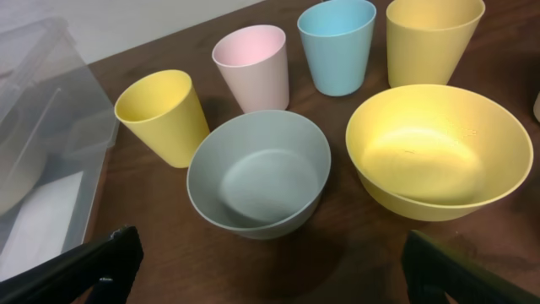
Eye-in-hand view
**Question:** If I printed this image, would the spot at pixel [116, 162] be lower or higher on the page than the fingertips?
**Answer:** higher

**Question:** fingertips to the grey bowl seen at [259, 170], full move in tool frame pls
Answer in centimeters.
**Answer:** 0.9 cm left / 6.0 cm down / 16.9 cm forward

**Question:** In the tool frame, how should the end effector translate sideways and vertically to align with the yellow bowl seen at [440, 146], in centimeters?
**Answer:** 15.3 cm right / 2.6 cm down

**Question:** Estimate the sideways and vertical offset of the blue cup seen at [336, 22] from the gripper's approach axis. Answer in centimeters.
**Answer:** 7.4 cm right / 7.5 cm up

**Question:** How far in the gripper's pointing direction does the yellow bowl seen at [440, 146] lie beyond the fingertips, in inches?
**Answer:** 6.0 in

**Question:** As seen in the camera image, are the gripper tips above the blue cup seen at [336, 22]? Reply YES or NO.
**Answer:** NO

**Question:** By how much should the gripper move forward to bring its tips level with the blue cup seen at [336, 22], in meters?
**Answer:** 0.262 m

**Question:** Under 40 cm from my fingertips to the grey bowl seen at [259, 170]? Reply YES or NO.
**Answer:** YES

